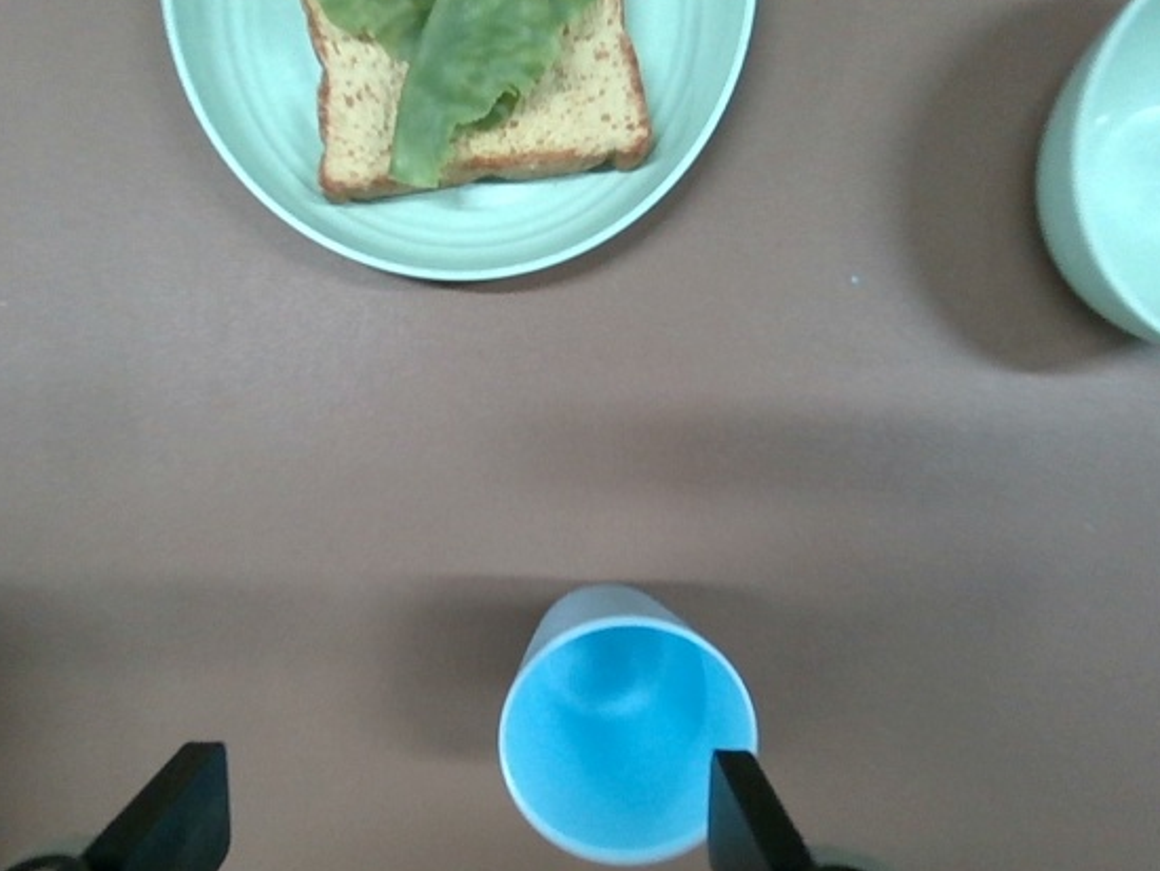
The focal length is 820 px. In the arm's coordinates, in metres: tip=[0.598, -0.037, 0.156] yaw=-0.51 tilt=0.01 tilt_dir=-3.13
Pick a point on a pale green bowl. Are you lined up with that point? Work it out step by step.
Pale green bowl: at (1112, 180)
Where the gripper would land: (498, 604)
Offset right in the picture ≈ 0.226 m
Offset up in the picture ≈ 0.156 m
Picture right, in the arm's axes = (cos(yaw), sin(yaw)) = (cos(-0.51), sin(-0.51)) = (0.873, -0.488)
Picture up, in the arm's axes = (-sin(yaw), cos(yaw)) = (0.488, 0.873)
Move = offset right * picture right + offset up * picture up = 0.226 * (0.873, -0.488) + 0.156 * (0.488, 0.873) = (0.273, 0.026) m
Target = tip + move = (0.598, -0.037) + (0.273, 0.026) = (0.871, -0.011) m
Distance to move = sqrt(0.273^2 + 0.026^2) = 0.274 m
Lined up (within 0.02 m)? 0.274 >= 0.02, so no
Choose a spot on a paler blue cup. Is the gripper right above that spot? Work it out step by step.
Paler blue cup: at (625, 701)
Where the gripper would land: (498, 604)
Offset right in the picture ≈ 0.049 m
Offset up in the picture ≈ -0.039 m
Picture right, in the arm's axes = (cos(yaw), sin(yaw)) = (cos(-0.51), sin(-0.51)) = (0.873, -0.488)
Picture up, in the arm's axes = (-sin(yaw), cos(yaw)) = (0.488, 0.873)
Move = offset right * picture right + offset up * picture up = 0.049 * (0.873, -0.488) + (-0.039) * (0.488, 0.873) = (0.024, -0.058) m
Target = tip + move = (0.598, -0.037) + (0.024, -0.058) = (0.622, -0.095) m
Distance to move = sqrt(0.024^2 + (-0.058)^2) = 0.063 m
Lined up (within 0.02 m)? 0.063 >= 0.02, so no
